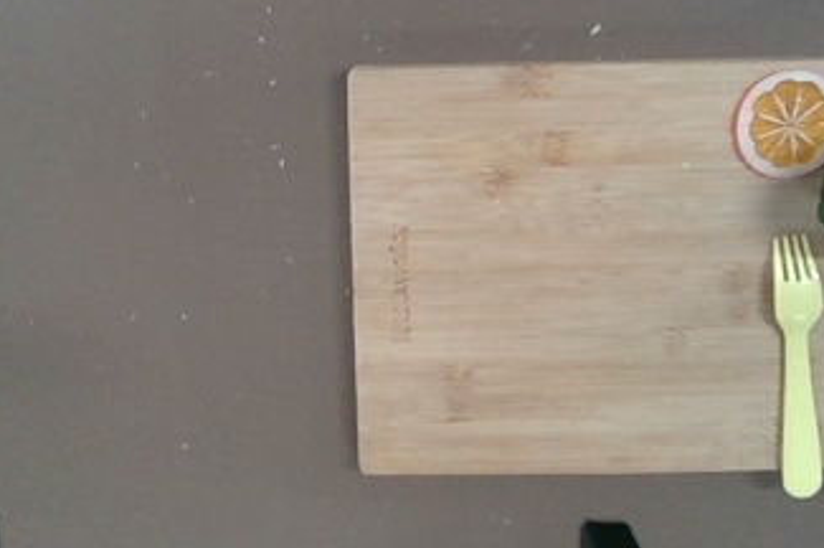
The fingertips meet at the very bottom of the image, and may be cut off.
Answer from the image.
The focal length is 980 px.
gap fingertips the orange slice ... 43.1 centimetres
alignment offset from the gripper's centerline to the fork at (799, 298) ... right: 25.0 centimetres, down: 4.3 centimetres
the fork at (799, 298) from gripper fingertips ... 44.1 centimetres
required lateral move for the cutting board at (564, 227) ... right
